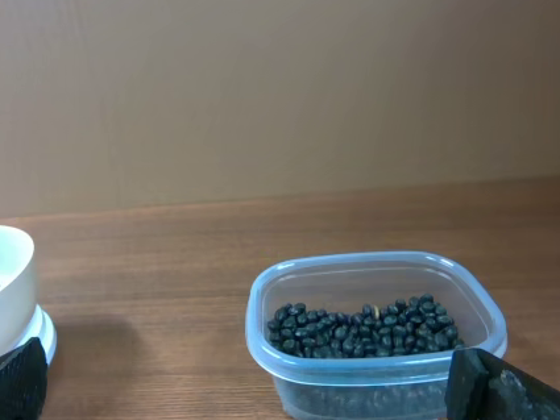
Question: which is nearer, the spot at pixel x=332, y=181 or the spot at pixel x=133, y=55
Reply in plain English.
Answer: The closer one is the spot at pixel x=133, y=55.

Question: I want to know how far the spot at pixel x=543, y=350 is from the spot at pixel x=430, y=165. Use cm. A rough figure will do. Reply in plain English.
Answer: Just about 33 cm.

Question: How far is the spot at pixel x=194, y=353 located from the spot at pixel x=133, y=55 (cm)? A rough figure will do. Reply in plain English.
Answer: It comes to 39 cm.

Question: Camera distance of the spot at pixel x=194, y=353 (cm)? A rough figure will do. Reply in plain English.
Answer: Somewhere near 36 cm.

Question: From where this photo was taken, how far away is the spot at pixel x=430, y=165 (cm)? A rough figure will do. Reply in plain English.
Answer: Close to 62 cm.

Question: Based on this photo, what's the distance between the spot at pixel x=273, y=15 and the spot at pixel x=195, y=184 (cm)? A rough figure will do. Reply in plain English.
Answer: Approximately 25 cm.

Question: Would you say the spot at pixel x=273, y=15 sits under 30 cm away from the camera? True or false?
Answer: False.

